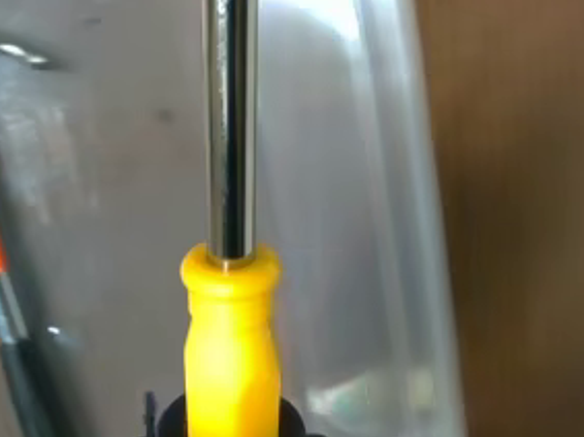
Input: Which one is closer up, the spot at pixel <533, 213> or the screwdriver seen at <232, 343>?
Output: The screwdriver seen at <232, 343>
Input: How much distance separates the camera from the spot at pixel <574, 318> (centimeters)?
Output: About 30.1cm
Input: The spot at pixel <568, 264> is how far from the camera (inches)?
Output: About 11.6in
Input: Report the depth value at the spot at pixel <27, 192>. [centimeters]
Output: About 21.8cm
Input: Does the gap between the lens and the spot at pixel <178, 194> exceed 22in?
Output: No
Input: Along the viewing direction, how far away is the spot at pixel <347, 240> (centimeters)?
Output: About 25.9cm
